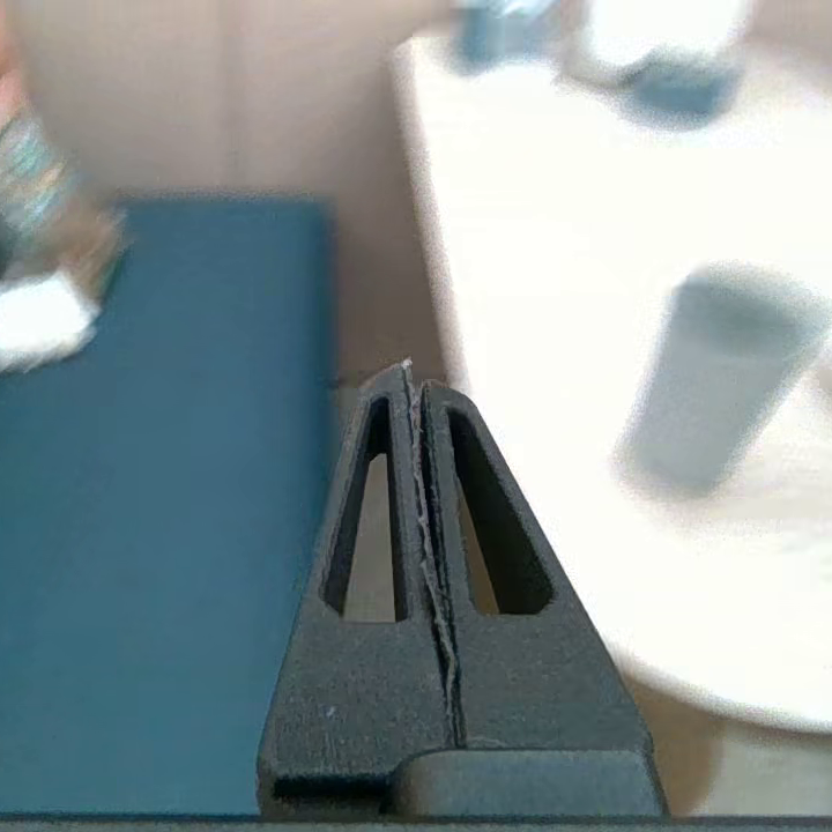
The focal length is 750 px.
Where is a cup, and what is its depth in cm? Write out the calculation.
Position in the image: (718, 373)
Edge pixels: (656, 357), (778, 403)
Span in the image = √((778 - 656)² + (403 - 357)²) = 130 px
True span ≈ 6.8 cm
Depth = focal length × true span / span in the image = 750 × 6.8 / 130 = 39.2 cm
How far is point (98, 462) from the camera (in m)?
0.926
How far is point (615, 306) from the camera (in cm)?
62.8
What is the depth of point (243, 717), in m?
0.690
